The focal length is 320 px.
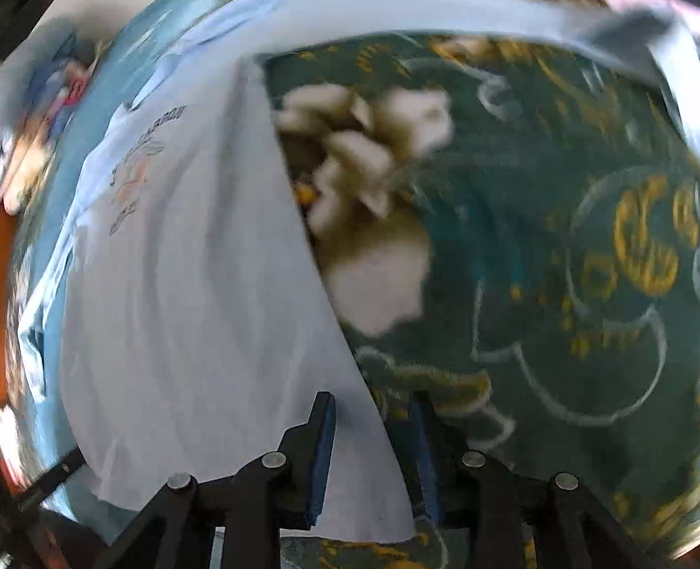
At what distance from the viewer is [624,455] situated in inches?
3.08

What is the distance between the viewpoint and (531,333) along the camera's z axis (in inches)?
4.12

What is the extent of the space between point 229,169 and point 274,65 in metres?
0.103

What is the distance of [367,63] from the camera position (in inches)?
6.37

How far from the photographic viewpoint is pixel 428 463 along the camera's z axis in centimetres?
7.4

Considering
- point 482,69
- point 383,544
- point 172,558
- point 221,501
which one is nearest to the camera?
point 172,558

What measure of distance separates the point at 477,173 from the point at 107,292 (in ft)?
0.909

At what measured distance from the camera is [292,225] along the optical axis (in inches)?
5.92

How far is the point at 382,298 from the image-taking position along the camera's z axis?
0.129m

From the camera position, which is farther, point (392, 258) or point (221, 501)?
point (392, 258)

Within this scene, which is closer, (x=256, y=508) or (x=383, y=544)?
(x=256, y=508)

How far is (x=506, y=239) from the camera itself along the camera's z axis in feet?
0.377

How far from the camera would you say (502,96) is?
126 millimetres

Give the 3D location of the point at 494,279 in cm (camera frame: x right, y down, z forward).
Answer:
(5.6, -0.3, 11.4)

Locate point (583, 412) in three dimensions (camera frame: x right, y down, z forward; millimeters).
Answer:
(92, 48, 90)

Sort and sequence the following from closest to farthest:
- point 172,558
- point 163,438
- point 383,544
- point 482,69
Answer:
point 172,558
point 383,544
point 482,69
point 163,438

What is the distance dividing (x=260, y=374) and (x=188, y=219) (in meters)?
0.112

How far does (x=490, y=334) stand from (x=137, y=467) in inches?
9.81

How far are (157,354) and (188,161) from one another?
0.443 ft

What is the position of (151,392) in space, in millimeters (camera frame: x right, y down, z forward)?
(-131, 65, 166)

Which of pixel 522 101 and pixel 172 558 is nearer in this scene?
pixel 172 558

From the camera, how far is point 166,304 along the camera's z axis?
17.4 centimetres

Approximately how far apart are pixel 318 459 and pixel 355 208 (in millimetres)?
106
